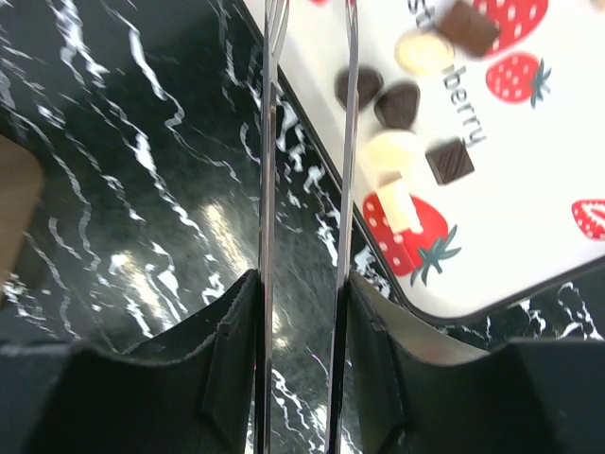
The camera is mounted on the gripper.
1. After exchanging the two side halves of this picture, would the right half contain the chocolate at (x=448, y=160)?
No
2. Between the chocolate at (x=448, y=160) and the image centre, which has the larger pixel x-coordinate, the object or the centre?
The object
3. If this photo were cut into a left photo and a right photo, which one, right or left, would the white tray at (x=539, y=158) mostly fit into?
Right
